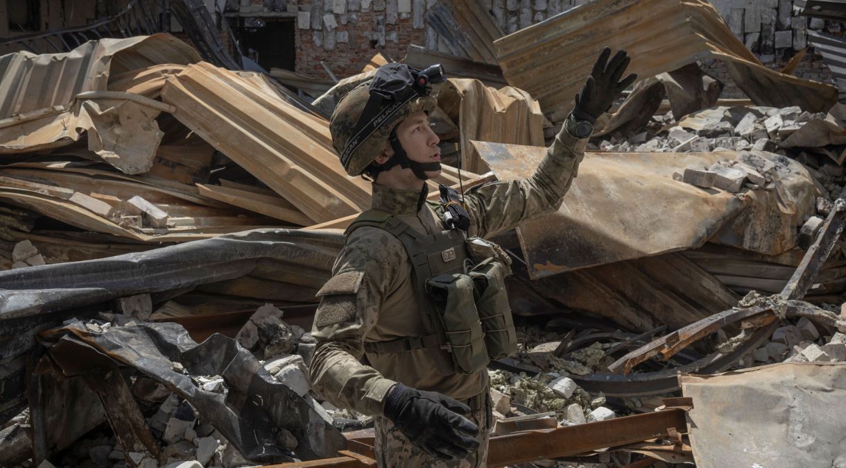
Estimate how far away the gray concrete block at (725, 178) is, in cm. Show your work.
Edge pixels: (708, 170), (743, 183)
Real span ≈ 24.2 cm
Apparent span = √((743 − 708)² + (183 − 170)²) = 37 px
Focal length ≈ 820 px
Distance = focal length × real span / apparent span = 820 × 24.2 / 37 = 536.3 cm
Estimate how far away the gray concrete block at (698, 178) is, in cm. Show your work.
Edge pixels: (682, 174), (714, 181)
Real span ≈ 21.2 cm
Apparent span = √((714 − 682)² + (181 − 174)²) = 33 px
Distance = focal length × real span / apparent span = 820 × 21.2 / 33 = 526.8 cm
